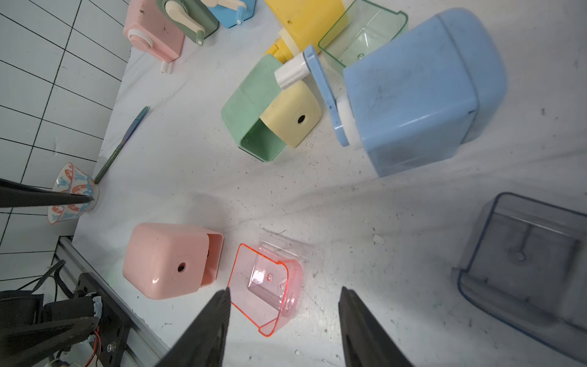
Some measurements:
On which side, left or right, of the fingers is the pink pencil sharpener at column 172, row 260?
Easy: left.
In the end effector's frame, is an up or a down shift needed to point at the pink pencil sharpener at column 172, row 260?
Move the gripper down.
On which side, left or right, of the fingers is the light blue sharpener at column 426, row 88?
Easy: right.
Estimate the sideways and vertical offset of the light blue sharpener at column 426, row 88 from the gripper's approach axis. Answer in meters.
Move 0.066 m right and 0.082 m up.
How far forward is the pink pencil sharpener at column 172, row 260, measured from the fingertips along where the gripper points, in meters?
Around 0.071 m forward.
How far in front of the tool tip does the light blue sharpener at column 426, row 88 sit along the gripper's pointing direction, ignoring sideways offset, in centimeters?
The light blue sharpener at column 426, row 88 is 4.3 cm ahead.
